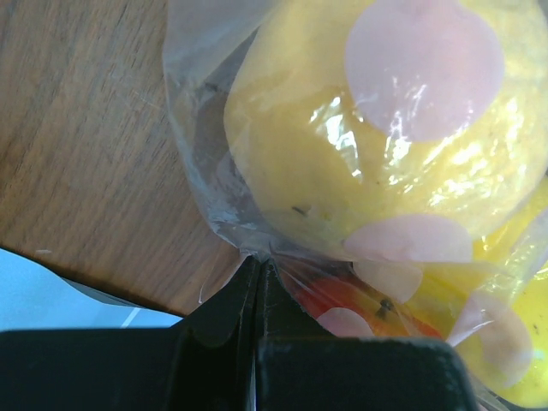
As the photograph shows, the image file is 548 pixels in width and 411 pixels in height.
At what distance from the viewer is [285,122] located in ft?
0.302

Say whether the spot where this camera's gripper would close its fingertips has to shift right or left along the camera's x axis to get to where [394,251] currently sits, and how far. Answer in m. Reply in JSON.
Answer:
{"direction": "right", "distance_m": 0.045}

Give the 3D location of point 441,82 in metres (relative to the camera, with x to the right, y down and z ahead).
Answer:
(0.041, -0.032, 0.083)

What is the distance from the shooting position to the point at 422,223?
100 mm

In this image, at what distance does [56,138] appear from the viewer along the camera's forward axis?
0.128 meters

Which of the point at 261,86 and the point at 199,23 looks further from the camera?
the point at 199,23

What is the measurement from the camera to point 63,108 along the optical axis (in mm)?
122

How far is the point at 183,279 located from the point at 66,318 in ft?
0.210

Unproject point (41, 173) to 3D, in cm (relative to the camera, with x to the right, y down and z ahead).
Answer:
(-9.7, -1.4, 13.5)

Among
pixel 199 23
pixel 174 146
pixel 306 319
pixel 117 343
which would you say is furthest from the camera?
pixel 174 146

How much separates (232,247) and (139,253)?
0.044 metres

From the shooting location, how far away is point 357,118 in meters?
0.087

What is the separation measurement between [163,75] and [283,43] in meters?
0.053

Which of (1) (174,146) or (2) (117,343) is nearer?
(2) (117,343)

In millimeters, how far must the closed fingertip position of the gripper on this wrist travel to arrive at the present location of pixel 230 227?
21

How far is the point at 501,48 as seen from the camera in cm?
8.3

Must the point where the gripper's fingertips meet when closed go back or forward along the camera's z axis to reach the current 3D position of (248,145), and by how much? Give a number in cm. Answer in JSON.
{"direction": "back", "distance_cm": 4.8}

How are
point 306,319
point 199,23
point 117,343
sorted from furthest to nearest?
point 199,23, point 306,319, point 117,343

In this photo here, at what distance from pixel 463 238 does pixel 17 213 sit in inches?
6.92

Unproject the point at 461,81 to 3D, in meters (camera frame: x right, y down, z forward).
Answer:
(0.046, -0.032, 0.083)

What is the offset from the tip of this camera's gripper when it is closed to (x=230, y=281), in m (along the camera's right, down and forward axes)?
(-0.008, 0.000, -0.039)

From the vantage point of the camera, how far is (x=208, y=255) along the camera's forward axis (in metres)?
0.163

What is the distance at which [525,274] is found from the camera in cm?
11.8

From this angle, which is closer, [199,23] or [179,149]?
[199,23]

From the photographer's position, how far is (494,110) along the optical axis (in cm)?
8.6
